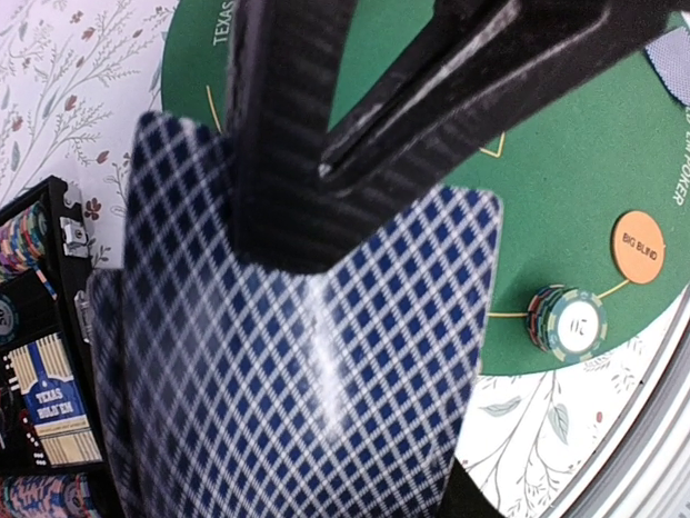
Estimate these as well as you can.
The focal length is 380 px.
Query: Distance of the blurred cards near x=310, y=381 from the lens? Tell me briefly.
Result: Along the camera's viewing axis, the blurred cards near x=310, y=381 is 0.052 meters out.
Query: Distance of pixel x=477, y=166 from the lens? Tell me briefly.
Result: Along the camera's viewing axis, pixel x=477, y=166 is 0.215 meters out.
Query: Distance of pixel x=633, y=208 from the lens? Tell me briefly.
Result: Along the camera's viewing axis, pixel x=633, y=208 is 0.207 meters out.
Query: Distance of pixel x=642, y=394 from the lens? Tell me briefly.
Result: Along the camera's viewing axis, pixel x=642, y=394 is 0.216 meters out.
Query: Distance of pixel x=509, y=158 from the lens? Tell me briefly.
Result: Along the camera's viewing axis, pixel x=509, y=158 is 0.215 meters out.
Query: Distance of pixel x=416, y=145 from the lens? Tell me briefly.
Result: Along the camera's viewing axis, pixel x=416, y=145 is 0.048 meters out.
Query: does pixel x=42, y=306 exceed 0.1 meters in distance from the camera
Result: yes
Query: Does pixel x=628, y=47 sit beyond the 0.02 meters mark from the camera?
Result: yes
